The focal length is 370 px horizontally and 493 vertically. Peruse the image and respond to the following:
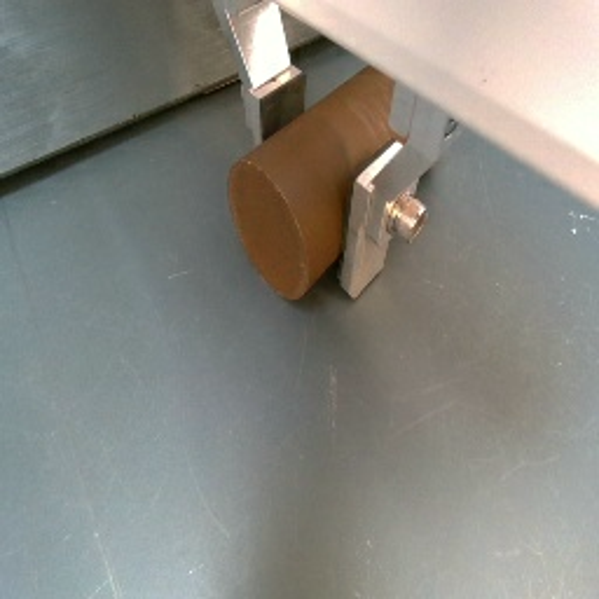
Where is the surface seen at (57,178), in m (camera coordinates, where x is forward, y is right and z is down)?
(0.163, -0.106, -0.042)

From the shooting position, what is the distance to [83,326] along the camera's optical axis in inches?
5.10

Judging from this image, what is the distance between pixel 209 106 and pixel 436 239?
125 mm

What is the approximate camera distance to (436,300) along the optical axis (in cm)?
14.1

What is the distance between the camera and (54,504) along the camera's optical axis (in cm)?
10.3

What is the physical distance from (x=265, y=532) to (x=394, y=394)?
2.07 inches

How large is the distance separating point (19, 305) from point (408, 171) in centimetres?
13.8

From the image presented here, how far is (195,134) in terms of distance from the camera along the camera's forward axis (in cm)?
18.1

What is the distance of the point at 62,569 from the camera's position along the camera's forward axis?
0.315 ft

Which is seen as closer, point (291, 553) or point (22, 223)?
point (291, 553)

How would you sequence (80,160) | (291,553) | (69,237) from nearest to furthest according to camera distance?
(291,553), (69,237), (80,160)

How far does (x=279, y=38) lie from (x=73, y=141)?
10.1 centimetres

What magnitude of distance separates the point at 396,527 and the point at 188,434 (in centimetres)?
6.5

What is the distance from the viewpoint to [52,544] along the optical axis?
9.9cm

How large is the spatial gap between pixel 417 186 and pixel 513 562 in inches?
4.63

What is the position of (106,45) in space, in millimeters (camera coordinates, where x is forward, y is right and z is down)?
(164, -84, -87)

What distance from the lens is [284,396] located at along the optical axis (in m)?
0.120

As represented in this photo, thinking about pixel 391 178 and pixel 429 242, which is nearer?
pixel 391 178

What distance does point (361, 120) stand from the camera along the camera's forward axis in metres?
0.127

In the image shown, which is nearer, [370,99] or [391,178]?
[391,178]

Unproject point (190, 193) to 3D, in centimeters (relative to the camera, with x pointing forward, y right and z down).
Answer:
(16.2, -4.5, -3.6)

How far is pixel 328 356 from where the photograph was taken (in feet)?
0.419

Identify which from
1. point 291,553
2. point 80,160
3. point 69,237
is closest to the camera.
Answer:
point 291,553
